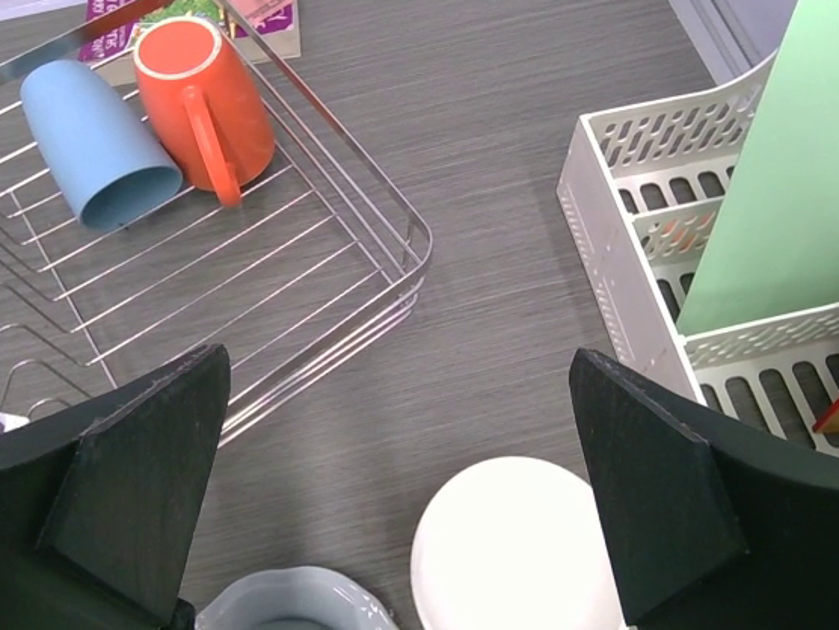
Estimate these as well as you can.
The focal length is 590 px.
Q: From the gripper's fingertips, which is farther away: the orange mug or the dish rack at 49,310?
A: the dish rack
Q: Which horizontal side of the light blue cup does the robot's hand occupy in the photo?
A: right
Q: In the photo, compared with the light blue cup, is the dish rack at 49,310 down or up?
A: down
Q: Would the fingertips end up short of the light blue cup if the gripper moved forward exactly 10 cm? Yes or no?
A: yes
